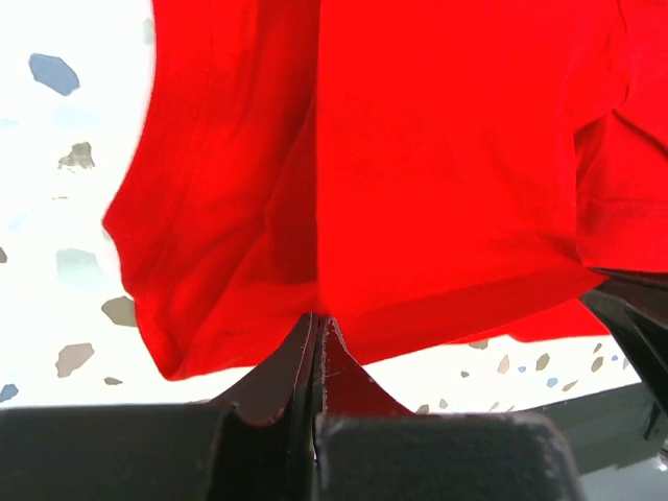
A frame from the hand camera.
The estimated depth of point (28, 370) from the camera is 7.3 inches.
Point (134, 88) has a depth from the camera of 6.1 inches.
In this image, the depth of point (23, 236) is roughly 6.4 inches.
